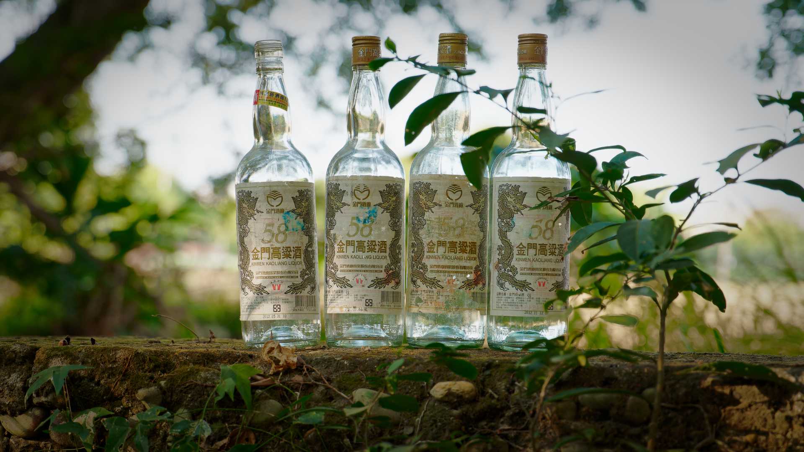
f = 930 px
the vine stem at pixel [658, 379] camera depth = 72 cm.
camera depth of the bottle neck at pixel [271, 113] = 95 cm.
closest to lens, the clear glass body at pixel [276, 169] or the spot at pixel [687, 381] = The spot at pixel [687, 381].
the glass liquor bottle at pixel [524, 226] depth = 87 cm.
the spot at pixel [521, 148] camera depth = 92 cm.
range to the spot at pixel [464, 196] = 89 cm.
